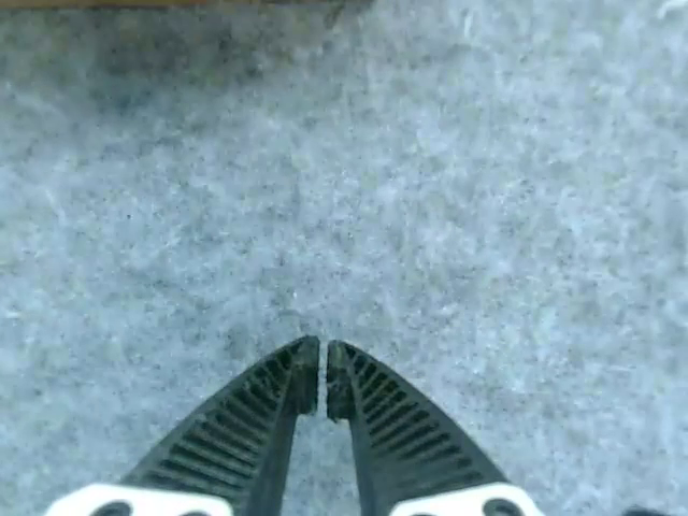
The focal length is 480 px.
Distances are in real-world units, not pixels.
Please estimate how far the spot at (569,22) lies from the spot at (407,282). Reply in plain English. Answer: A string stretched from the spot at (569,22) to the spot at (407,282) would measure 0.091 meters.
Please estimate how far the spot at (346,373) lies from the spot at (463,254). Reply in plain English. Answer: A string stretched from the spot at (346,373) to the spot at (463,254) would measure 0.050 meters.
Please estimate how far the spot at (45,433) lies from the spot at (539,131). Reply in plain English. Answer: A string stretched from the spot at (45,433) to the spot at (539,131) would measure 0.170 meters.
